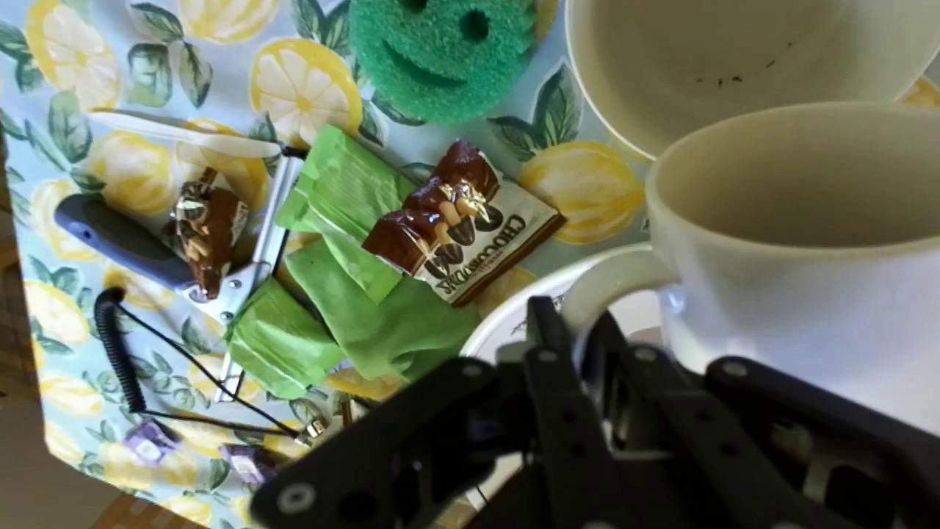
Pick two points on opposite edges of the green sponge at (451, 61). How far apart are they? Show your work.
Actual size ≈ 9.4 cm
Opposite edges: (357, 61), (526, 61)
Apparent size = 526 − 357 = 169 px
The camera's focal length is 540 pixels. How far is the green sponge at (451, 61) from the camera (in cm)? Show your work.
Distance = focal length × actual size ÷ apparent size = 540 × 9.4 ÷ 169 = 30.0 cm
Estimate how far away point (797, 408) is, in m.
0.10
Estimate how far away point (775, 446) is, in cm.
11.0
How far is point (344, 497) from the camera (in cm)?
8.4
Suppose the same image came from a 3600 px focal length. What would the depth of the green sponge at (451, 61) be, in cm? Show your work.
Distance = focal length × actual size ÷ apparent size = 3600 × 9.4 ÷ 169 = 200.2 cm
